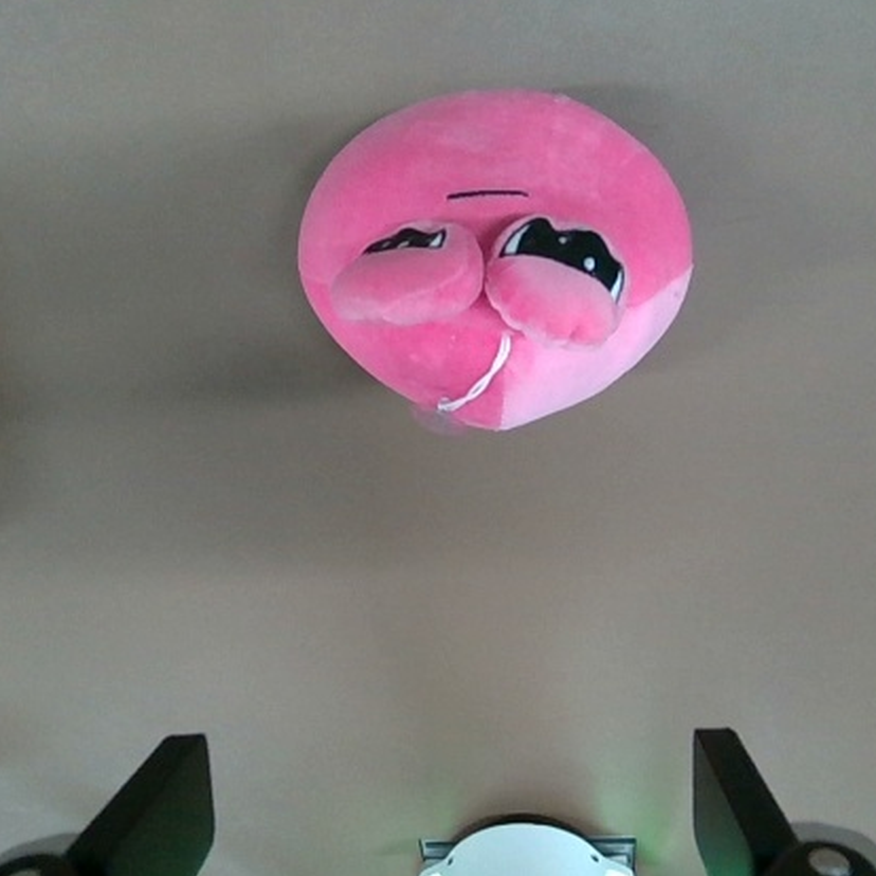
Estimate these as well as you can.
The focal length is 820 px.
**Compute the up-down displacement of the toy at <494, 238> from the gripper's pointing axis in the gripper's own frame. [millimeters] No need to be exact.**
up by 125 mm

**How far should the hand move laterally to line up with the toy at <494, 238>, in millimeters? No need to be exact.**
right by 7 mm

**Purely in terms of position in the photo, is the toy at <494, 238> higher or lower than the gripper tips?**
higher

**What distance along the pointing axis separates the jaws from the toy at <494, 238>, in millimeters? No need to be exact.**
186 mm

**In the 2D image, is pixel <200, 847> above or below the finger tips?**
below

